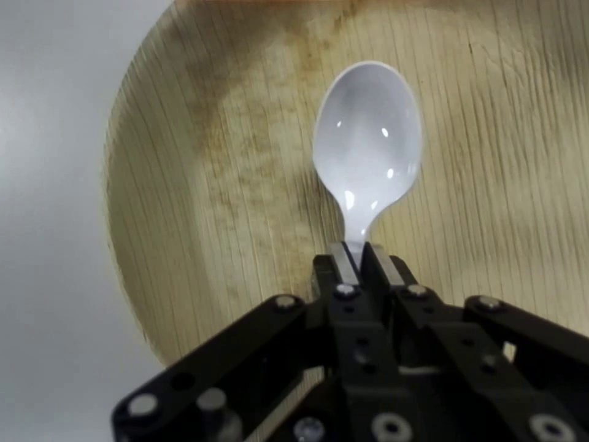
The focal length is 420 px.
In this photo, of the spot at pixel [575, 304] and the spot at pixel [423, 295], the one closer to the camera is the spot at pixel [423, 295].
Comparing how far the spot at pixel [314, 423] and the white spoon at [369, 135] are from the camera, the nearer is the spot at pixel [314, 423].
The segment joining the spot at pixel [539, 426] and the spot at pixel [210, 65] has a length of 16.0 centimeters.
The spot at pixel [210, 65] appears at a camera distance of 17.3 centimeters.
